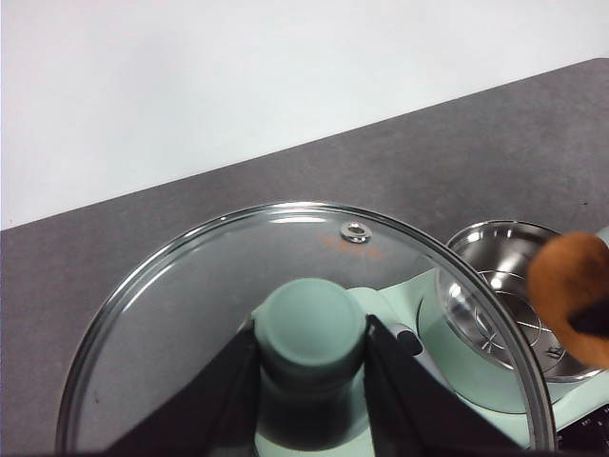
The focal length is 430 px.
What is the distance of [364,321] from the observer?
112 millimetres

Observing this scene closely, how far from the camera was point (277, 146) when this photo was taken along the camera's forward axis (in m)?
0.691

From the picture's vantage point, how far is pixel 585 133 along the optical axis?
0.723 m

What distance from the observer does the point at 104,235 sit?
58.5 centimetres

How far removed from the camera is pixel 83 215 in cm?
60.7

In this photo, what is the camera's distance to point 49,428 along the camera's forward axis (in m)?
0.433

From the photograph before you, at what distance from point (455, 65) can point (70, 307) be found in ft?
2.221

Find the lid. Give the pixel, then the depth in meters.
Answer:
[190, 314], 0.166 meters

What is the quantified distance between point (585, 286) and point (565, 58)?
741mm

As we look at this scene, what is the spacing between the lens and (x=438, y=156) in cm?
68.7

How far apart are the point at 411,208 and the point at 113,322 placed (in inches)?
20.22

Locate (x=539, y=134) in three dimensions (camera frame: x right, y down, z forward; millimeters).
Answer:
(377, -156, 720)

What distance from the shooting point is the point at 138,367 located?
0.152 m

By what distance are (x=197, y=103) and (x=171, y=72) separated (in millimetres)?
54

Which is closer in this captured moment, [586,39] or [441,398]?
[441,398]

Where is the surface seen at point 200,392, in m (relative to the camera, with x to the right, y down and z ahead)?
(-0.021, 0.032, 0.084)

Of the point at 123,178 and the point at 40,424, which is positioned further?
the point at 123,178

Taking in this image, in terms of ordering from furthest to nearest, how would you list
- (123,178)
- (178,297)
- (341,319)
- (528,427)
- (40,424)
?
(123,178), (40,424), (178,297), (528,427), (341,319)
